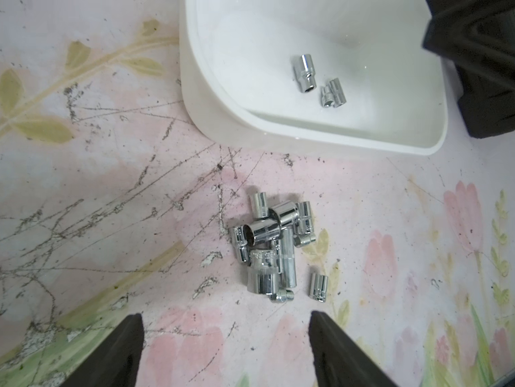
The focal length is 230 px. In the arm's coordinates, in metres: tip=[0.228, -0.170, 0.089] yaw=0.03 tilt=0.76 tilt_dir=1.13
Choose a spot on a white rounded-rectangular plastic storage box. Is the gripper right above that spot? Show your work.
White rounded-rectangular plastic storage box: at (242, 38)
Going straight down, the gripper lands at: (187, 294)
Gap right in the picture ≈ 0.040 m
Gap up in the picture ≈ 0.198 m
Picture right, in the arm's axes = (cos(yaw), sin(yaw)) = (cos(0.03), sin(0.03)) = (1.000, 0.030)
Picture up, in the arm's axes = (-sin(yaw), cos(yaw)) = (-0.030, 1.000)
Move = gap right × picture right + gap up × picture up = 0.040 × (1.000, 0.030) + 0.198 × (-0.030, 1.000) = (0.034, 0.199) m
Goal = tip + move = (0.228, -0.170) + (0.034, 0.199) = (0.262, 0.029) m
Distance to move = √(0.034² + 0.199²) = 0.202 m
Lined up (within 0.02 m)? 0.202 ≥ 0.02, so no
